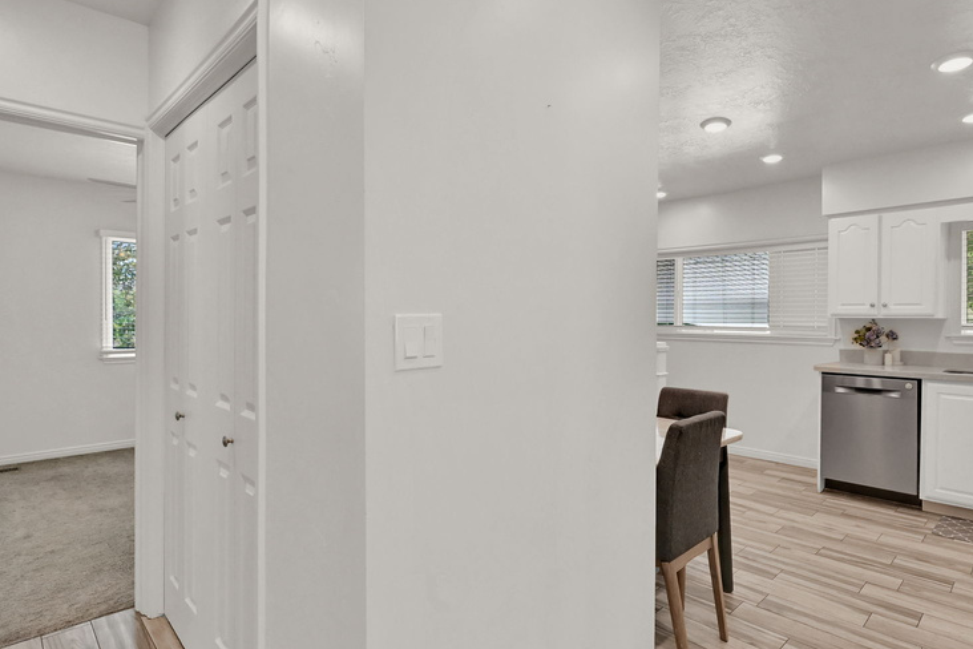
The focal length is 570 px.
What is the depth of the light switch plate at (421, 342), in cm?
121.0
